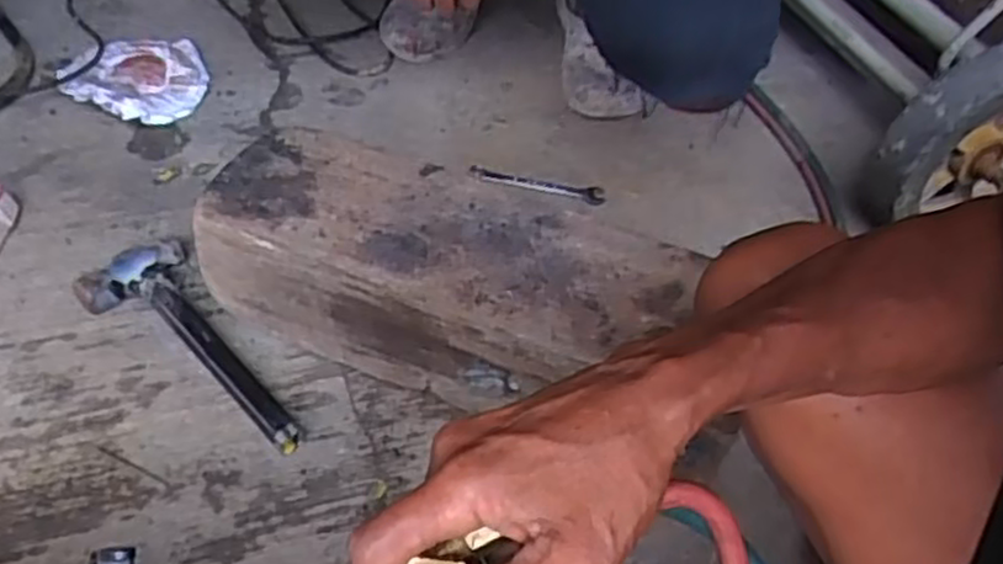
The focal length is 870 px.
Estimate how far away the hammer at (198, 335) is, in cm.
80.0
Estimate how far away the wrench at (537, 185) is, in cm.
102.7
